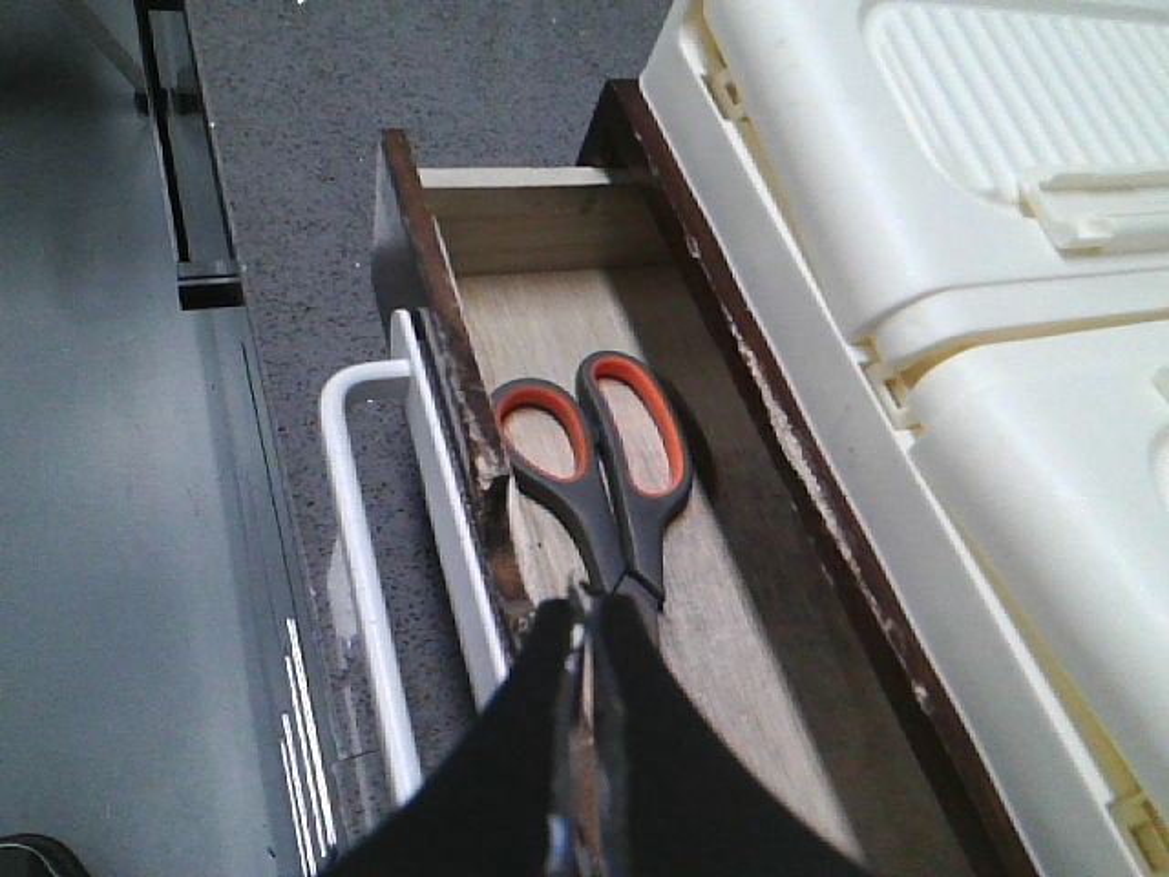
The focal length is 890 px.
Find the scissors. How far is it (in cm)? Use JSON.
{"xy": [614, 516], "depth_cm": 30.6}
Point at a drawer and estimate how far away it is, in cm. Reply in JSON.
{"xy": [530, 269], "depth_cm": 36.5}
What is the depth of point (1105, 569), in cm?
18.7
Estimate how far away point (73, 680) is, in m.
1.152
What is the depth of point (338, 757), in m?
0.371
